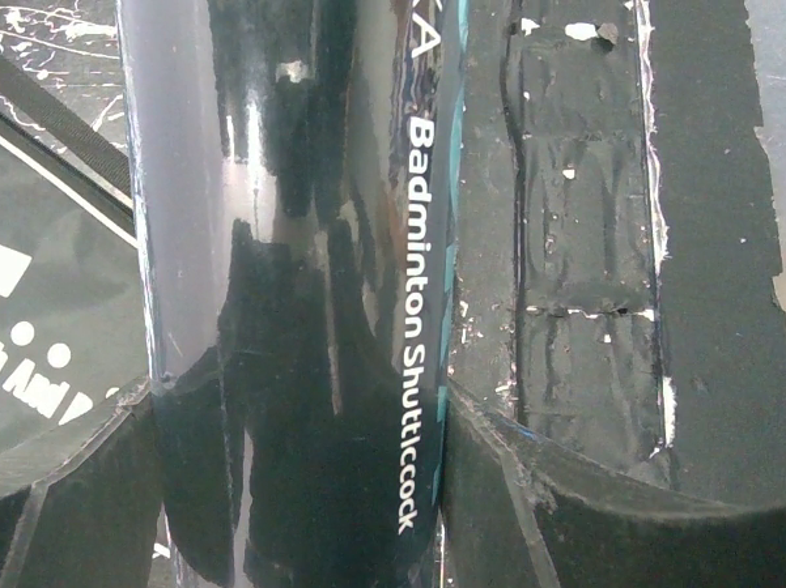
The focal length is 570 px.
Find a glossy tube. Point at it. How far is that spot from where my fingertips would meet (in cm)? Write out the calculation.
Where the fingertips would meet: pixel (301, 386), depth ≈ 14.9 cm
Glossy tube: pixel (294, 94), depth ≈ 8.8 cm
Forward = object depth − fingertip depth = 8.8 − 14.9 = -6.1 cm
Right of the fingertips ≈ 0.0 cm
Down from the fingertips ≈ -5.2 cm
Distance = √(forward² + right² + down²) = √((-6.1)² + 0.0² + (-5.2)²) = 8.0 cm
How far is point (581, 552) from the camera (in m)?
0.06
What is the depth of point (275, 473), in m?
0.10
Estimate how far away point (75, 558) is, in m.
0.08
